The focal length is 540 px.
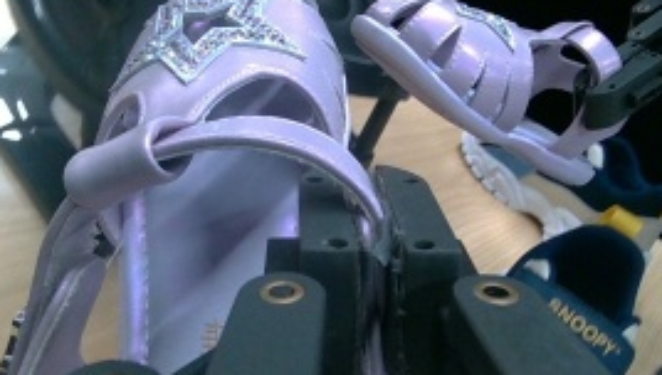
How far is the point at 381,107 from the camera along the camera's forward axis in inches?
17.16

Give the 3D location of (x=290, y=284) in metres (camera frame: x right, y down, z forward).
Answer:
(-0.006, 0.014, 0.077)

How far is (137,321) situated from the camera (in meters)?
0.107

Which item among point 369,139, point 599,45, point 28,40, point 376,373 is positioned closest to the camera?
point 376,373

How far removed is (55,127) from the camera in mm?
345

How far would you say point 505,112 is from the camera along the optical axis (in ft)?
0.837

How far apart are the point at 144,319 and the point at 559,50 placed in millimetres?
244

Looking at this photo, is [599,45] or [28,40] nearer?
[28,40]

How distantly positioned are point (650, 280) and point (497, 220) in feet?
0.554

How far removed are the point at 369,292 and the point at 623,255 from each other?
28.3 cm

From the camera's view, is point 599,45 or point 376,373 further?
point 599,45

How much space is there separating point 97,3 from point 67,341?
0.149 meters

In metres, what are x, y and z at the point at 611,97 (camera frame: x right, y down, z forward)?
(0.130, -0.042, 0.252)

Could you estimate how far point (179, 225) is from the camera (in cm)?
12.2

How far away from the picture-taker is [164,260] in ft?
0.389

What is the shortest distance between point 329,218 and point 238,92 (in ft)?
0.136

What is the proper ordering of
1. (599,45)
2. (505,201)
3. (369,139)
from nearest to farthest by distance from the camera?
(599,45), (369,139), (505,201)

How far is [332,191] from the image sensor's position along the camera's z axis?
10.4cm

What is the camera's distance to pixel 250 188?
0.416 feet

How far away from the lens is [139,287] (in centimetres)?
11.1

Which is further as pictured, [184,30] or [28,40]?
[28,40]

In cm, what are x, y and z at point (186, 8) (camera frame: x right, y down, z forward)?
(-3.8, -4.6, 14.2)

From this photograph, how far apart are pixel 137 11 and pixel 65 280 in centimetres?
14.4
